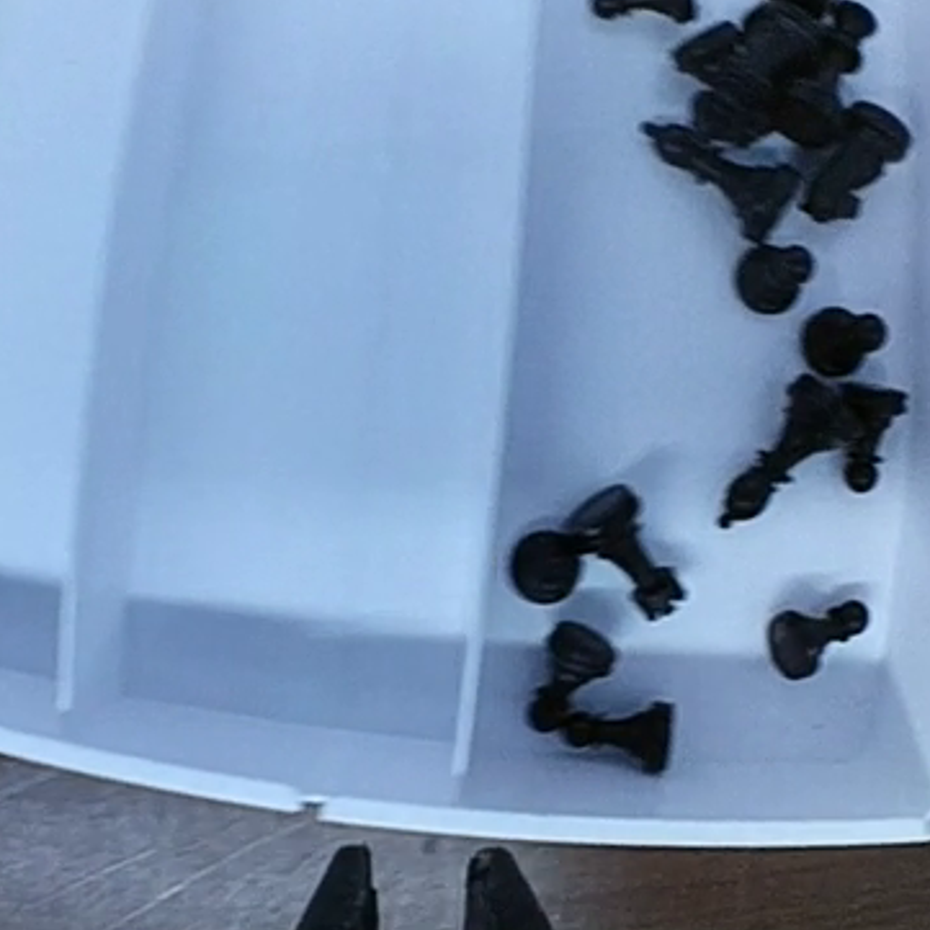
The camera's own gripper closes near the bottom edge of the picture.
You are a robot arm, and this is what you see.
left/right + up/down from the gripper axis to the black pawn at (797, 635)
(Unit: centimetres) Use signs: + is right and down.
(8.3, 2.5)
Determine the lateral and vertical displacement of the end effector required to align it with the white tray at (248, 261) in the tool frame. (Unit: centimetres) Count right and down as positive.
(-3.7, -4.3)
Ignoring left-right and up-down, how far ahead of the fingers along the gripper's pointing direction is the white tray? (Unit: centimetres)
12.7
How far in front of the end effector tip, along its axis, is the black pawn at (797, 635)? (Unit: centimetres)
7.8
